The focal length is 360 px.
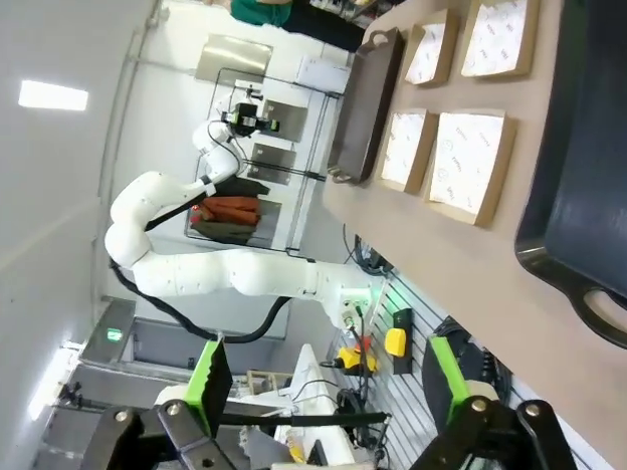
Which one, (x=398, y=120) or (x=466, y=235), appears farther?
(x=398, y=120)

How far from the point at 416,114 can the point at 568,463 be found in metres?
0.60

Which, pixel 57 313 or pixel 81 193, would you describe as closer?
pixel 57 313

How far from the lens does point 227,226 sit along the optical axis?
427.6cm

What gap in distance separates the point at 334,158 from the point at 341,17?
235.3cm

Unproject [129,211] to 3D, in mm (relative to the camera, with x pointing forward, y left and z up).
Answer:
(831, 461, 61)

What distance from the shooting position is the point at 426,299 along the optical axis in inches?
29.76

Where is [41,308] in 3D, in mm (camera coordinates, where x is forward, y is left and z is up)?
(2641, 2500, -657)

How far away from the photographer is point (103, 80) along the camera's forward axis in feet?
10.44

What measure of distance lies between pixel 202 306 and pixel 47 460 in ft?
9.09

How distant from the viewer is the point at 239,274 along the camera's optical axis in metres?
0.89

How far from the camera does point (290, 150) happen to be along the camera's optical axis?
14.915 feet

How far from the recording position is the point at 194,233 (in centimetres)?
430.0

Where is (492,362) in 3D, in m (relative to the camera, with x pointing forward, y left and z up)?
(0.512, -0.288, -0.203)

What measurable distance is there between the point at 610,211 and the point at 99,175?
4.44m

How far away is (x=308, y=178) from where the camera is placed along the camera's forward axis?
4.67 meters

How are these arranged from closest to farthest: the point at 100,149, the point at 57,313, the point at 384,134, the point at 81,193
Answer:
the point at 384,134 < the point at 57,313 < the point at 81,193 < the point at 100,149

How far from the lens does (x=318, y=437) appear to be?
96.2cm

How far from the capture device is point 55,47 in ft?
6.87

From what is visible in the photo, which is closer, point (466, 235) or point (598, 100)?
point (598, 100)

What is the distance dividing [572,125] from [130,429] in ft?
1.38

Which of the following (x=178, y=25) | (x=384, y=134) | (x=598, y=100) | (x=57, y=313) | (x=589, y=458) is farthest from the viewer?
(x=178, y=25)

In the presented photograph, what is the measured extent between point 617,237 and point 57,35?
131.19 inches
